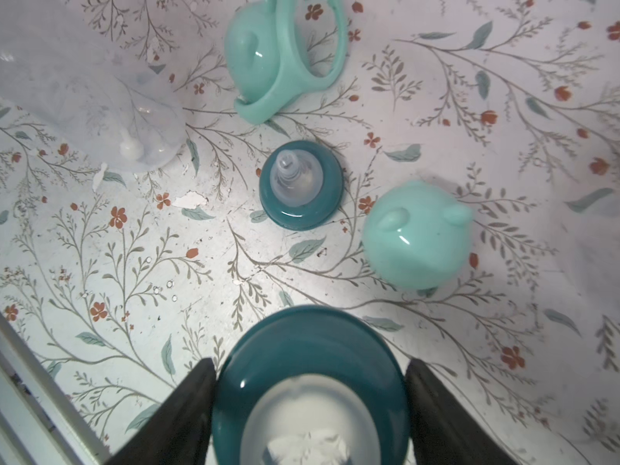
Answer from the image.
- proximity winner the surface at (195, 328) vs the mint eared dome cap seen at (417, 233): mint eared dome cap seen at (417, 233)
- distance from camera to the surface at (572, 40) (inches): 8
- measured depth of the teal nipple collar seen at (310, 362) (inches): 3
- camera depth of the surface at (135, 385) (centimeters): 21
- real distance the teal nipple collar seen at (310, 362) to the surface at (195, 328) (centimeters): 17
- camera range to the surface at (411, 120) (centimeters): 21
